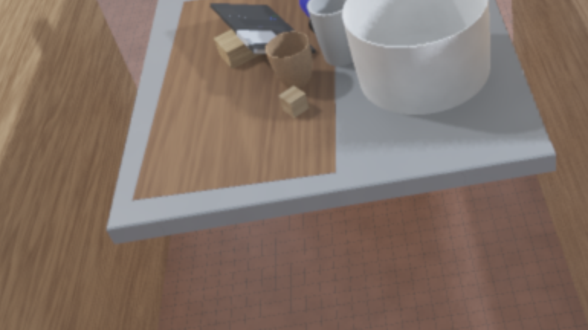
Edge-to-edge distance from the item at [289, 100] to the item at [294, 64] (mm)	17
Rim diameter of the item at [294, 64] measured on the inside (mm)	55
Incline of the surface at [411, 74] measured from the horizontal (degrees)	89
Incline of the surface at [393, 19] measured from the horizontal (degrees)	87
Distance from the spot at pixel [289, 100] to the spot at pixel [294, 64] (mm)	49
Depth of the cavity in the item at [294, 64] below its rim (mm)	54
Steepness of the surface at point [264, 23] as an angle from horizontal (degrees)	28
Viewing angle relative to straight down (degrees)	47
